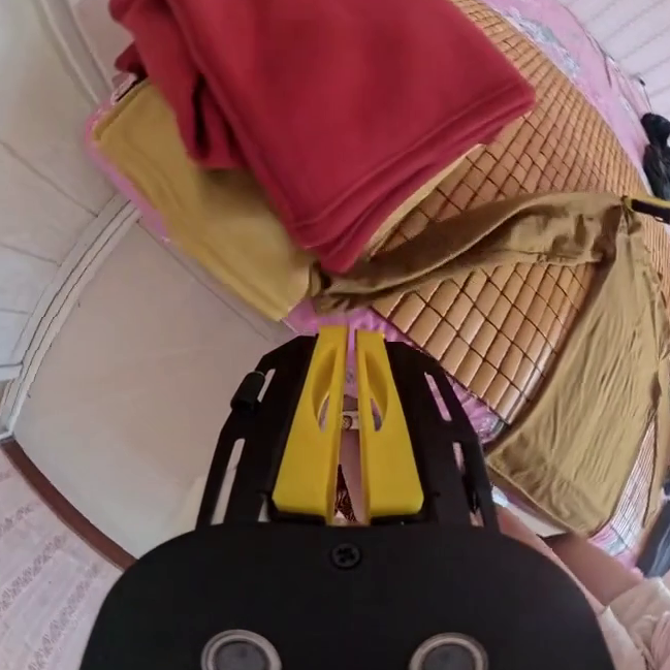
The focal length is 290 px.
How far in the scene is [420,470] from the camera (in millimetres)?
67

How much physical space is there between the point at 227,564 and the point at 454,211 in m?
0.391

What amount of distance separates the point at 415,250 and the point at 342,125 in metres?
0.177

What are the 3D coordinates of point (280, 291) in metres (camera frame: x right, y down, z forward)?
(-0.051, -0.039, 0.263)

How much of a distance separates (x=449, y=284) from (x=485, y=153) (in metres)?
0.232

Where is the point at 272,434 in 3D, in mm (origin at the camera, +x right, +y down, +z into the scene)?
(-17, 27, 76)

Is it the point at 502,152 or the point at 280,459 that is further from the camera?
the point at 502,152

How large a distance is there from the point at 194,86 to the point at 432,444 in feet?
0.682

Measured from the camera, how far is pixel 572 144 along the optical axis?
1.327 ft

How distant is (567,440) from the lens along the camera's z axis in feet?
1.200

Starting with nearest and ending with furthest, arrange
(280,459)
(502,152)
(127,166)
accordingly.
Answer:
(280,459) → (127,166) → (502,152)

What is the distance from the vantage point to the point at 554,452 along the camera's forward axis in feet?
1.181

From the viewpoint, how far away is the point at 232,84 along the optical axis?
119mm

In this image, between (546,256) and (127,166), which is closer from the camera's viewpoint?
(127,166)

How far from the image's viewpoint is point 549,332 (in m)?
0.358

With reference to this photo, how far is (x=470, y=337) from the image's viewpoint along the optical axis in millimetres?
333

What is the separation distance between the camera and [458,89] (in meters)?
0.162

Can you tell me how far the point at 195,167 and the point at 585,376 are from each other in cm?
60.1

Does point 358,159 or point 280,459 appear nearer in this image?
point 280,459

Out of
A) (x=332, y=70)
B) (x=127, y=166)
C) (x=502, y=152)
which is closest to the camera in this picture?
(x=332, y=70)

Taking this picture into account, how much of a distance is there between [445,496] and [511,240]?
38.3 cm

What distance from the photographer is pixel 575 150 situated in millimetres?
406

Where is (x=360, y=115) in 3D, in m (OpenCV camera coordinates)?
(0.014, -0.141, 0.154)
